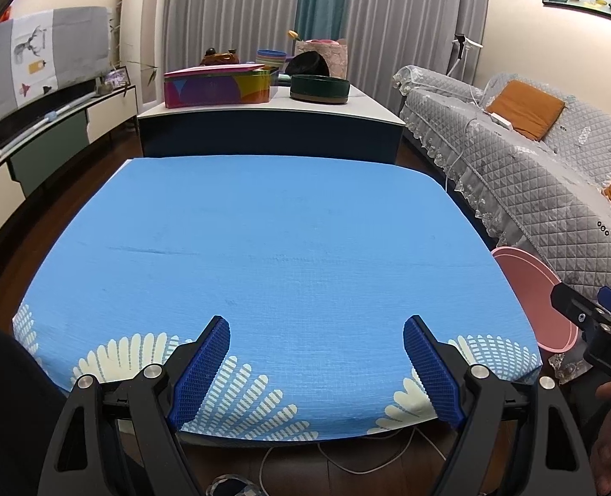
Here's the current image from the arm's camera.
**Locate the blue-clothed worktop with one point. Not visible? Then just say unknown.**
(282, 243)

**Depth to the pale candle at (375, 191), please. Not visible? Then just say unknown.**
unknown

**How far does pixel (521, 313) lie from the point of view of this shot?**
25.3 centimeters

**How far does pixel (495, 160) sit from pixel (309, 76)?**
73.5 centimeters

